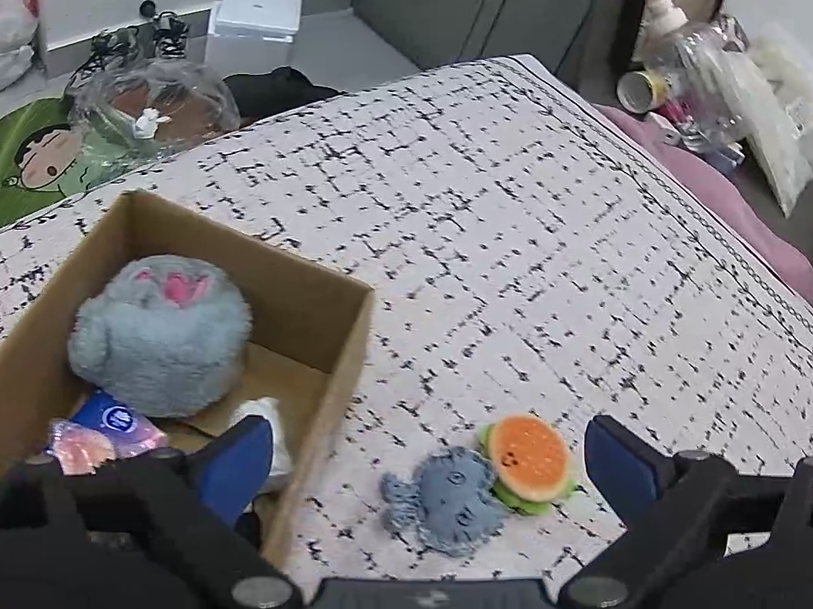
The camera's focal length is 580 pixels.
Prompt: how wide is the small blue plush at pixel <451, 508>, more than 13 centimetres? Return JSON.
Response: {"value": false}

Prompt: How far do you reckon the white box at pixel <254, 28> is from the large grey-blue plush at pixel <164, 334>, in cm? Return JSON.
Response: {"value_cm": 107.5}

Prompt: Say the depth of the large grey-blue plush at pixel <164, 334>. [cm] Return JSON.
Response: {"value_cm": 26.5}

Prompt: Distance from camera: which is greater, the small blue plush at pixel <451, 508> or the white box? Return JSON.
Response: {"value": "white box"}

